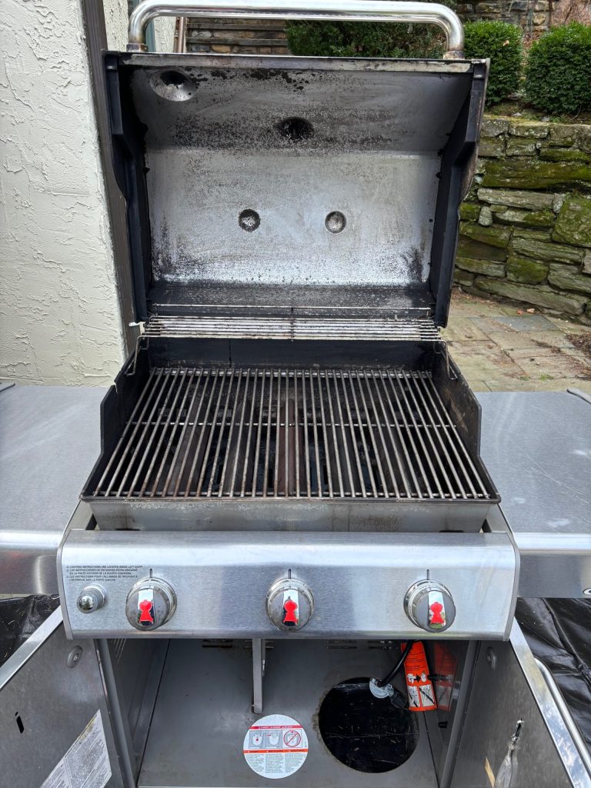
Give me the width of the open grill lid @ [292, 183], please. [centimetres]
66.7 cm.
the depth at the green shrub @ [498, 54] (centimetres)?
385.7 cm.
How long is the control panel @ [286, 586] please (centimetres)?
62.2 cm.
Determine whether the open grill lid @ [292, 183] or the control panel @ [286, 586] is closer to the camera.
The control panel.
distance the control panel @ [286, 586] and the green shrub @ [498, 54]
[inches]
154.1 in.
